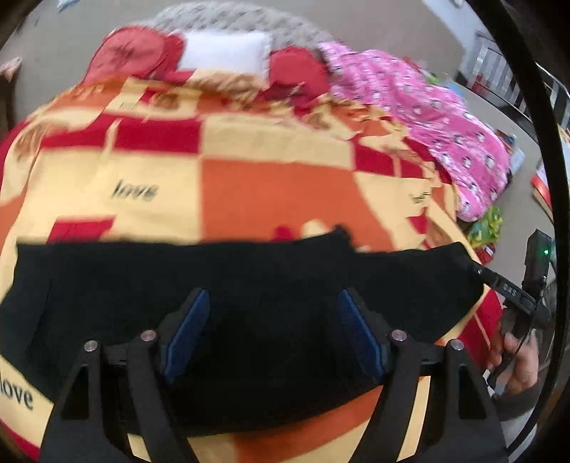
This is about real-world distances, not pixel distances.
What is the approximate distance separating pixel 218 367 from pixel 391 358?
90mm

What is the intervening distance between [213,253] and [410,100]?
1.17 meters

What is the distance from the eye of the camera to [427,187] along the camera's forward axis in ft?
1.36

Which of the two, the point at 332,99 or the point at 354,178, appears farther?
the point at 332,99

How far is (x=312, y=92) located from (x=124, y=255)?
0.83 metres

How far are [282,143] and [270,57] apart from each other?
66.1cm

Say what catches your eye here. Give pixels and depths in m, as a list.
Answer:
- white pillow [221, 53]: 0.561 m
- pink quilt [428, 118]: 0.737 m

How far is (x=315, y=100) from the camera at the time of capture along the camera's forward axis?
2.329 ft

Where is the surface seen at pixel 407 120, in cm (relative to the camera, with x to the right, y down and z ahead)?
(67.3, -56.9, 84.9)

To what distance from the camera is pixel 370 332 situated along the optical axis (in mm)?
74

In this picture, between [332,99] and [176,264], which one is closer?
[176,264]

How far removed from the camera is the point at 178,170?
0.781 feet

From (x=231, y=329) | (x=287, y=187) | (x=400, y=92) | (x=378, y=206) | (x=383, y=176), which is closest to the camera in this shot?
(x=231, y=329)

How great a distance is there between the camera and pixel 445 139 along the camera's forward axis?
67.8 centimetres

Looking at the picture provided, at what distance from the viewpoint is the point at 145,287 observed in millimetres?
124

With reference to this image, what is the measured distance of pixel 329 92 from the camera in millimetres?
762

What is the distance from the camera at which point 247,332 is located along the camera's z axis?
12.1 cm

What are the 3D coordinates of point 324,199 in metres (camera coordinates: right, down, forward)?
(0.067, -0.045, 0.286)
